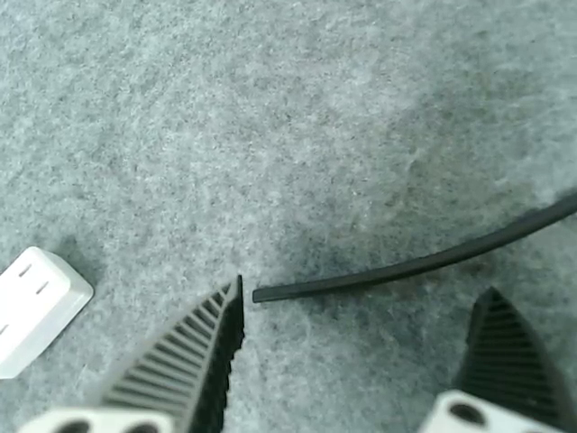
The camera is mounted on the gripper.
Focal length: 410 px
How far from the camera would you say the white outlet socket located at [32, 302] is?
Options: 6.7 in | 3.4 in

6.7 in

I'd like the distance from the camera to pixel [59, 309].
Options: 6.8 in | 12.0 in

6.8 in

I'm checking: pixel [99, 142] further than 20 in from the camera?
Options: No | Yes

No

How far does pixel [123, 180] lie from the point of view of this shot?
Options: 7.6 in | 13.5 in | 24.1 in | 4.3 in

7.6 in

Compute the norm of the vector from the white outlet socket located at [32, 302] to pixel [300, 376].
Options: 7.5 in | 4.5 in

4.5 in

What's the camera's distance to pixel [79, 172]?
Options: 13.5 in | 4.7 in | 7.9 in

7.9 in

